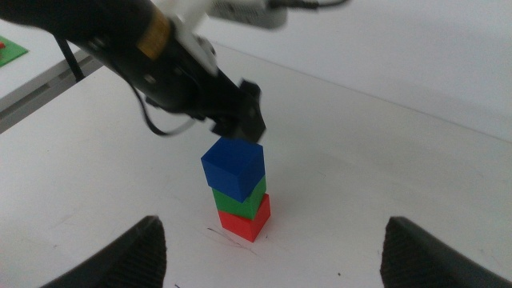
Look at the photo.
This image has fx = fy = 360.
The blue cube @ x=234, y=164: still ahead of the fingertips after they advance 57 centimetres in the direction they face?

No.

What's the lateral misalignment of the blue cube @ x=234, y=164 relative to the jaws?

Left: 2.9 centimetres.

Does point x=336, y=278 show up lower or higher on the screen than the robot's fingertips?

Lower.

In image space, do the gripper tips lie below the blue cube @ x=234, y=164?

Yes.

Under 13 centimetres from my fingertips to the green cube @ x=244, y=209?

No.

